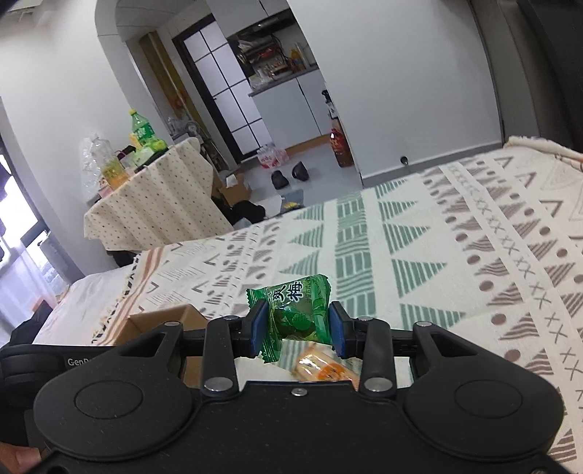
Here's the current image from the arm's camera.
Distance from camera to the spot at (455, 122) minus distance to the spot at (357, 418): what is it? I need it in centimetres. Leave out the unit.
Answer:
116
How far into the scene is the spot at (256, 251), counting from the camera? I need it in centimetres. Leave out the unit.
Answer:
54
depth from camera for the spot at (488, 115)
I need it in centimetres. Leave out the unit.
Answer:
112
Give me the range from the camera to the spot at (262, 83). I need it in centimetres. Leave out the unit.
Answer:
234
Estimate how far the spot at (262, 83) lies from the spot at (121, 103) in the physical scene. I need it in centimetres. Leave out the unit.
Answer:
144
